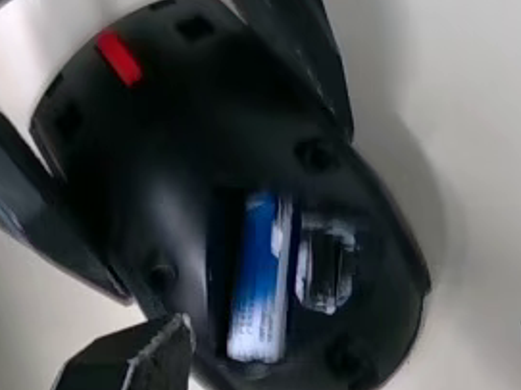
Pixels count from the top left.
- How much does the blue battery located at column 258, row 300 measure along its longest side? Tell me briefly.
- The maximum extent of the blue battery located at column 258, row 300 is roughly 0.033m.
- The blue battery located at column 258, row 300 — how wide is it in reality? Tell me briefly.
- The estimated width of the blue battery located at column 258, row 300 is 0.010m.
